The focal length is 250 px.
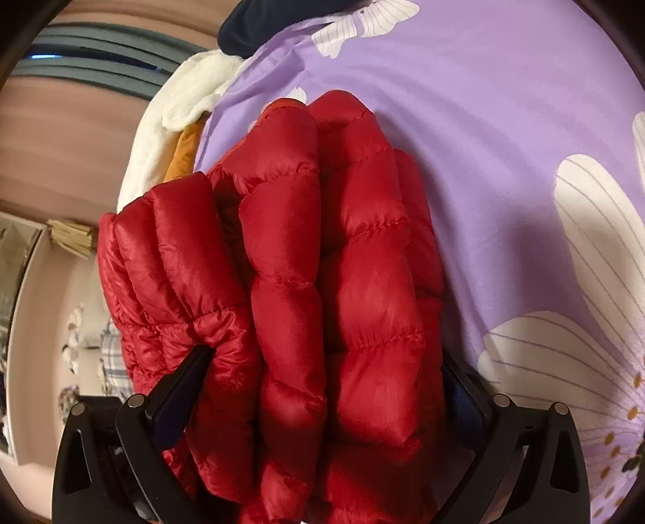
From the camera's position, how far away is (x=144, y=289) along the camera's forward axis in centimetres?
9.2

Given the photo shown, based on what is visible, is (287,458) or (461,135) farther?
(461,135)

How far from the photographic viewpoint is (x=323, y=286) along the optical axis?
90 mm

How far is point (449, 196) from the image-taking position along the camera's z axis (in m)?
0.11

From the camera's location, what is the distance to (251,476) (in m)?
0.08

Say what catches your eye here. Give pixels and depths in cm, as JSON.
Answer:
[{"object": "jacket", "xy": [322, 290], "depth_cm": 9.0}]

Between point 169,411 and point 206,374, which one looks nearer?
point 169,411

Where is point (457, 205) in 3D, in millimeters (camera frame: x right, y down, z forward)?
(64, -35, 104)

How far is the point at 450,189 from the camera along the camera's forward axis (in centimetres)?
10.8

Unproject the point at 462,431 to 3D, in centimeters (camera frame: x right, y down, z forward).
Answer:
(5.3, 5.9, 7.1)

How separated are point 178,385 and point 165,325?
3.6 cm

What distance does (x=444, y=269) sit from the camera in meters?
0.10

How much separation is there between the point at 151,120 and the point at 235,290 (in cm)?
60.6

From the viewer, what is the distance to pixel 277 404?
81mm

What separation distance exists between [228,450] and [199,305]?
61 millimetres

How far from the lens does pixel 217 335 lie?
0.309 feet

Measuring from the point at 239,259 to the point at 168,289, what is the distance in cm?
3.5
